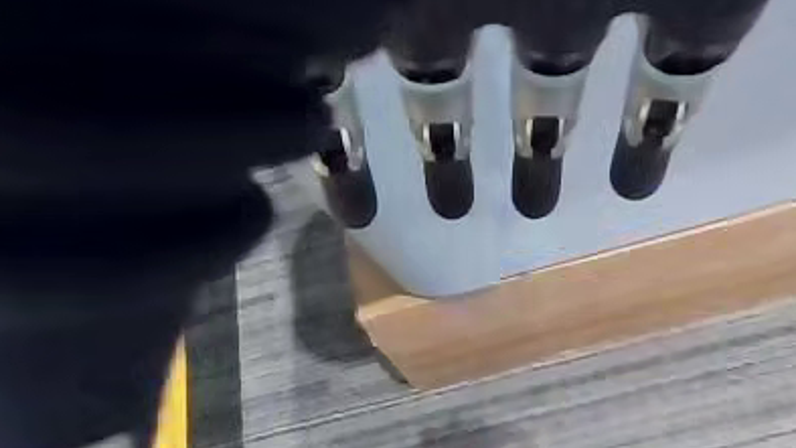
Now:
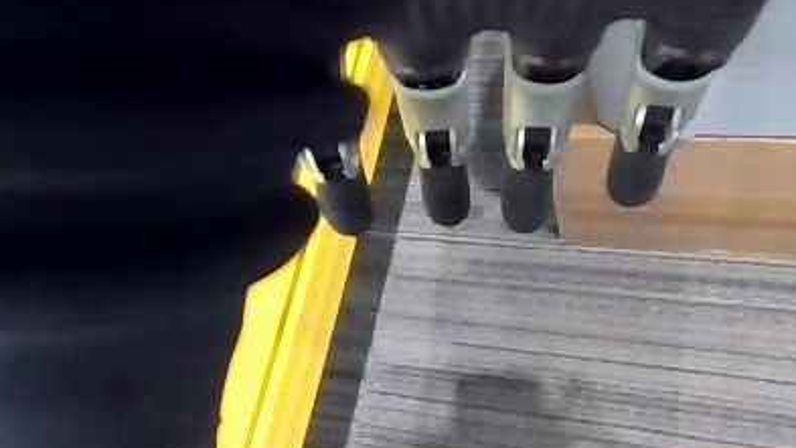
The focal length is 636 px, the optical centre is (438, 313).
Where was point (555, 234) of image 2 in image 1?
[408, 386]
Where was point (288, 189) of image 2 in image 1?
on the gripper
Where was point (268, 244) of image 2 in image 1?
on the gripper
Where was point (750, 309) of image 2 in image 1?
[612, 398]
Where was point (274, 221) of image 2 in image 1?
on the gripper
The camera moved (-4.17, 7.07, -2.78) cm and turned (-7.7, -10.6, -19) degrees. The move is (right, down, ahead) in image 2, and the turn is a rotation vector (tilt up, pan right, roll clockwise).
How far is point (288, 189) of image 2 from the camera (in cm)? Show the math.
Match in image 1: it moves with the camera, so can't triangulate
Depth by eye ≈ 6.3 cm
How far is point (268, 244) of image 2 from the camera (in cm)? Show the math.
Match in image 1: it moves with the camera, so can't triangulate
Depth by eye ≈ 6.3 cm
